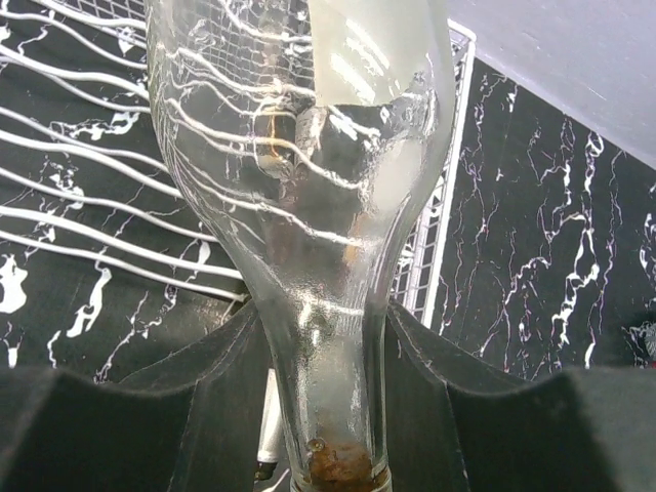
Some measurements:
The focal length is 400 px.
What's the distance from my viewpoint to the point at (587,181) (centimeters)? 48.6 centimeters
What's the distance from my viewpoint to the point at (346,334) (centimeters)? 12.2 centimeters
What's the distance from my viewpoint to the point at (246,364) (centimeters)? 10.2 centimeters
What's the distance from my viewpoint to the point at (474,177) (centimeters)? 42.7 centimeters
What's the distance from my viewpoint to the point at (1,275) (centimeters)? 27.2 centimeters
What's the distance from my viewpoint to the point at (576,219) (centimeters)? 46.5 centimeters
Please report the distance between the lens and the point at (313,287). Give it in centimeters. 12.2 centimeters
